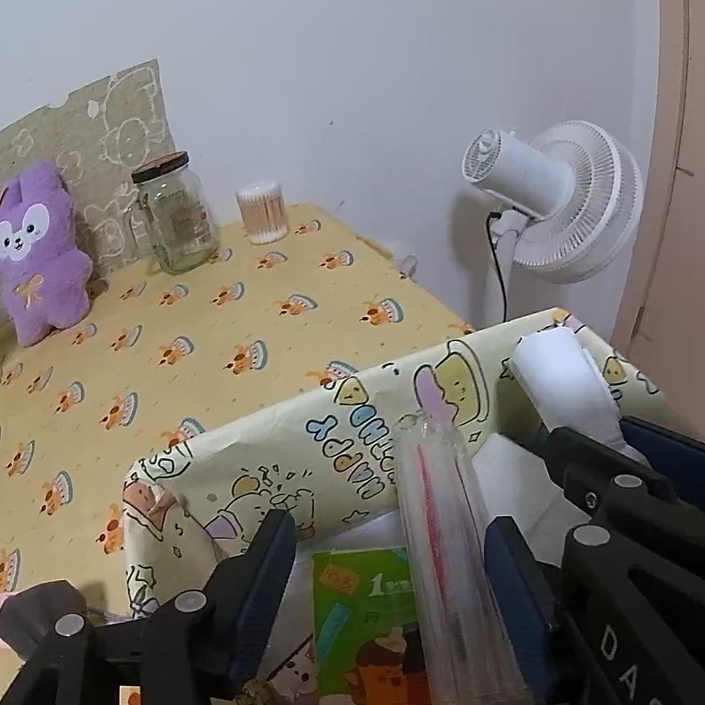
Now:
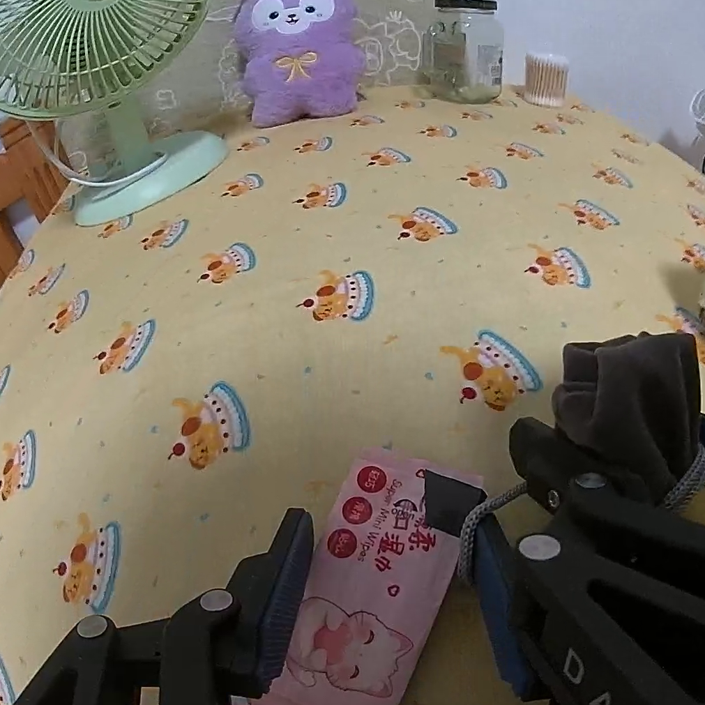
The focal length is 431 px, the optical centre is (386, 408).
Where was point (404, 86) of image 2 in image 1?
[144, 258]
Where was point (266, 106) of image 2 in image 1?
[21, 330]
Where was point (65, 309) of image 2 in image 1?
out of view
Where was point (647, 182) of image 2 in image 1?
[292, 346]
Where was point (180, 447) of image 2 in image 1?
out of view
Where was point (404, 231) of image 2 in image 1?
[44, 502]
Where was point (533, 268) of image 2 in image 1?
[101, 535]
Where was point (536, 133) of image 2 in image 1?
[211, 309]
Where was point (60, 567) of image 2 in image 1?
out of view
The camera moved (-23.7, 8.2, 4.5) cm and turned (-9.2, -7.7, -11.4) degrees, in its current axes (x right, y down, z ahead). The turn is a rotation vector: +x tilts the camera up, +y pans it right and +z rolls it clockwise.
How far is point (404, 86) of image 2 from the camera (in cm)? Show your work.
Match in image 1: (144, 258)
Lens distortion: too large to triangulate
Depth ≈ 46.1 cm
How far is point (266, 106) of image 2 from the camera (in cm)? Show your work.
Match in image 1: (21, 330)
Lens distortion: too large to triangulate
Depth ≈ 36.7 cm
